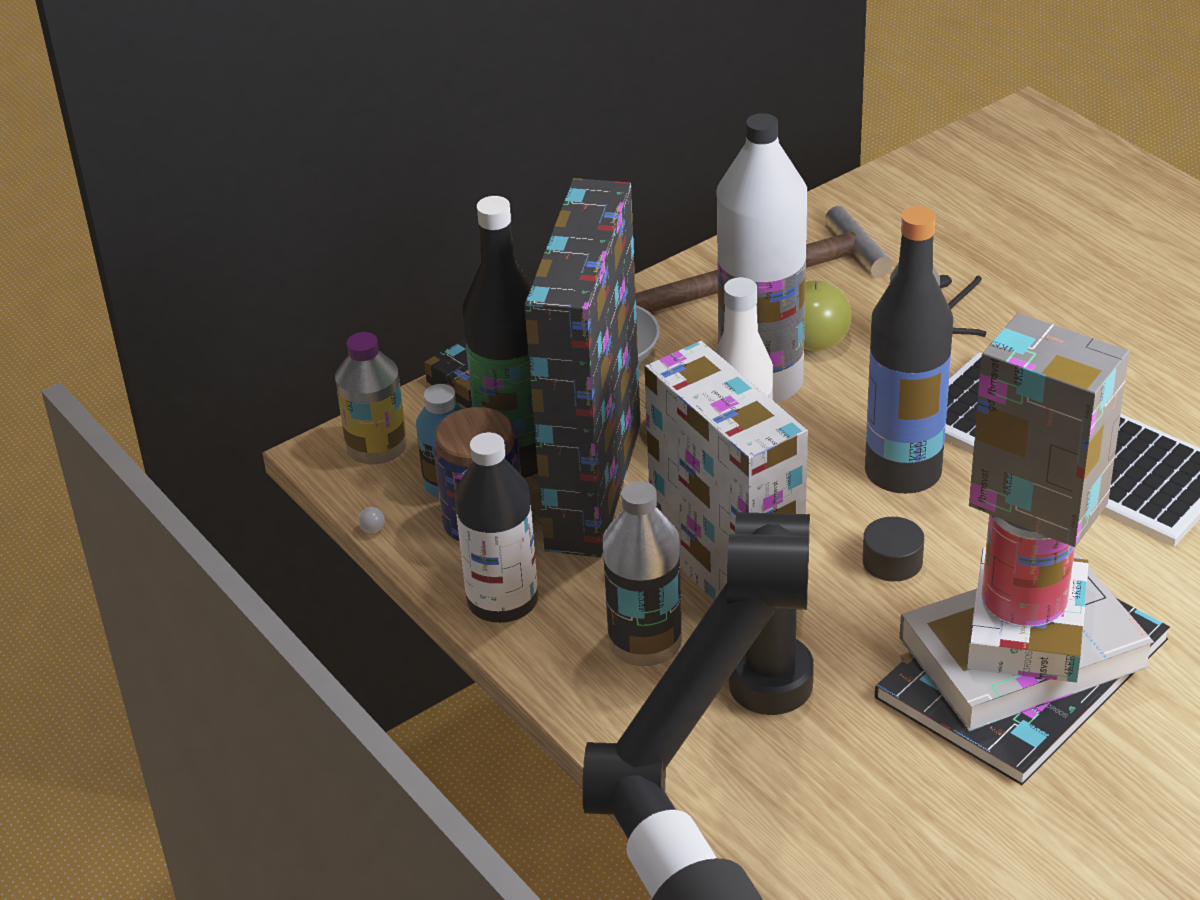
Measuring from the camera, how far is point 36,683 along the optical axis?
10.486 ft

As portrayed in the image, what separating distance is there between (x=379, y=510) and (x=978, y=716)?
0.615 m

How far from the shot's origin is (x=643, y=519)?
1.913 metres

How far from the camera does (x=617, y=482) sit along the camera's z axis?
2157 millimetres

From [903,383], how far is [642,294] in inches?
15.99

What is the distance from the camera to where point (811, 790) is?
188.1 cm

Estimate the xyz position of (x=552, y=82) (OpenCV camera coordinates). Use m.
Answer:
(-0.057, -0.441, 2.660)

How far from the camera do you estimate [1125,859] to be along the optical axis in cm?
181.1

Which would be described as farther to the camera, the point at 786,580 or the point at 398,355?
the point at 398,355

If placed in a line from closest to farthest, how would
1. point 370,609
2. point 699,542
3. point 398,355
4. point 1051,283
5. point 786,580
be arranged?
point 786,580 → point 699,542 → point 1051,283 → point 398,355 → point 370,609

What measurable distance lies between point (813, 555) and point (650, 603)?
0.726ft

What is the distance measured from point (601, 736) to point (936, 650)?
0.302 meters

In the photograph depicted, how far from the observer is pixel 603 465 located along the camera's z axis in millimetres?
2073

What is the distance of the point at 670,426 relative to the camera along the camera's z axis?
1.994 m

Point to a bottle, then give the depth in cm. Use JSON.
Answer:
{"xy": [496, 534], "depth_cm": 198.0}

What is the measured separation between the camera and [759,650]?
1.918 metres

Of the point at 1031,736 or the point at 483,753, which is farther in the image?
the point at 483,753

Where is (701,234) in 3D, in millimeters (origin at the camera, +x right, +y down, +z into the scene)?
(136, -288, 2965)
